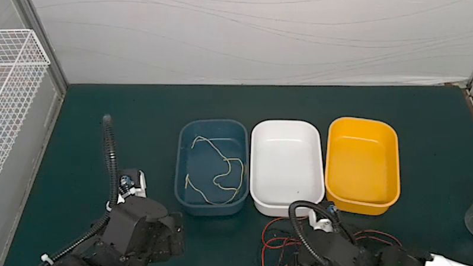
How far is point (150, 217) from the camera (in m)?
0.54
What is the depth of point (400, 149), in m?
1.02
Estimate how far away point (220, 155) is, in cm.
107.7
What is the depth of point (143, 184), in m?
0.68
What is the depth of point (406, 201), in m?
0.93
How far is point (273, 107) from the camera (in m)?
1.21
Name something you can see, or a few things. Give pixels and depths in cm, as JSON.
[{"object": "yellow cable", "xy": [227, 160], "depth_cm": 106.6}, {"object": "blue plastic bin", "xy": [211, 163], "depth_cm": 106.6}]
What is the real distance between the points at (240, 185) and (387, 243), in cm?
34.9
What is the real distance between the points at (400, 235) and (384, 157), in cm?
20.9
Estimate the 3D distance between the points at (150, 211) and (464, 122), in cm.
95.4
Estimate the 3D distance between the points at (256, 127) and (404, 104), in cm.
44.1
